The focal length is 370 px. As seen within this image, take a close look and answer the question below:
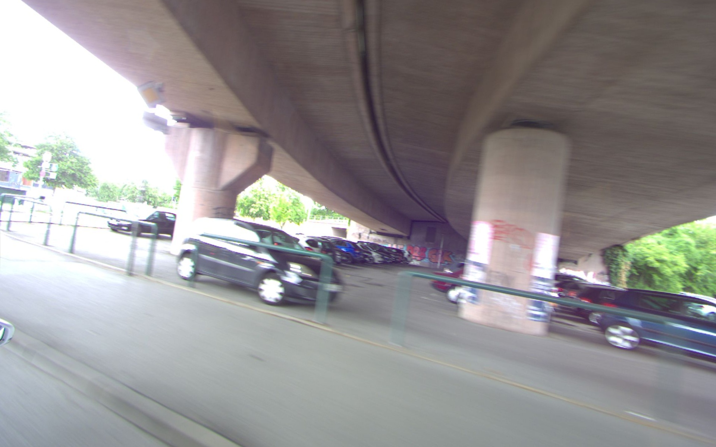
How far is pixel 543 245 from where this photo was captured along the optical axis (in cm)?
858

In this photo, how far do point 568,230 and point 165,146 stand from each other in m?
21.4

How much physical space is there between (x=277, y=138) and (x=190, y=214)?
14.1 feet

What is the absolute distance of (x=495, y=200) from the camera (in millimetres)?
8950

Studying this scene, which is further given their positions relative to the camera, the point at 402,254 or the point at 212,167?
the point at 402,254

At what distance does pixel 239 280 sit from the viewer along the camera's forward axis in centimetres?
707

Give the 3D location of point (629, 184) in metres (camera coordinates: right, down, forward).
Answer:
(9.02, -1.57, 12.28)

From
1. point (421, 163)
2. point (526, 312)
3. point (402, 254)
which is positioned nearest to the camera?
point (526, 312)

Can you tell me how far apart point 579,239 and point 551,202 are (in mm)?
18762

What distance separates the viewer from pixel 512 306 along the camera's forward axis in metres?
8.50

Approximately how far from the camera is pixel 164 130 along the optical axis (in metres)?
7.35

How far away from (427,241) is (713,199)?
112 feet

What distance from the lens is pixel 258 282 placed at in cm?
681

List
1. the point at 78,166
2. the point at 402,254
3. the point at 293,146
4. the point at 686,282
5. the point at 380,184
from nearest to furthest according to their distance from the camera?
the point at 293,146 → the point at 380,184 → the point at 402,254 → the point at 78,166 → the point at 686,282

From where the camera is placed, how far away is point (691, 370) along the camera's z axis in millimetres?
7343

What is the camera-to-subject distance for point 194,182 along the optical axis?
13010 millimetres

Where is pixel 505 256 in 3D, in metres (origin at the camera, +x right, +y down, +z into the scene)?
(3.43, 0.53, 8.62)

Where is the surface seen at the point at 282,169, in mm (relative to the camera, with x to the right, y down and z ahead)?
(-4202, -3341, 19956)

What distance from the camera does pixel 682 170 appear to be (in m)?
10.3

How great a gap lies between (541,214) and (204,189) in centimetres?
1071

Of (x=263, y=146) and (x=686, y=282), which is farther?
(x=686, y=282)

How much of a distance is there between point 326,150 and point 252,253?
1551 cm

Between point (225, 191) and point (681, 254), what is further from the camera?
point (681, 254)
